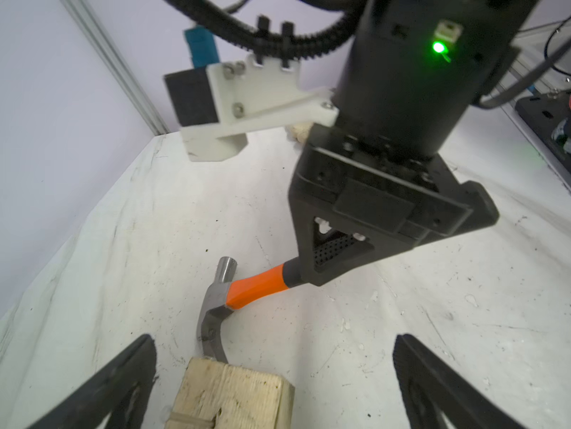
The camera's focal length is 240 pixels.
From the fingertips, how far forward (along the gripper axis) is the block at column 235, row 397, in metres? approx. 0.033 metres
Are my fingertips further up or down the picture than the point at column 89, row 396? up
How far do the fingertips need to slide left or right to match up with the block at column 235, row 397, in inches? left by 1.2 inches
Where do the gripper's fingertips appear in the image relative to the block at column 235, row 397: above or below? above
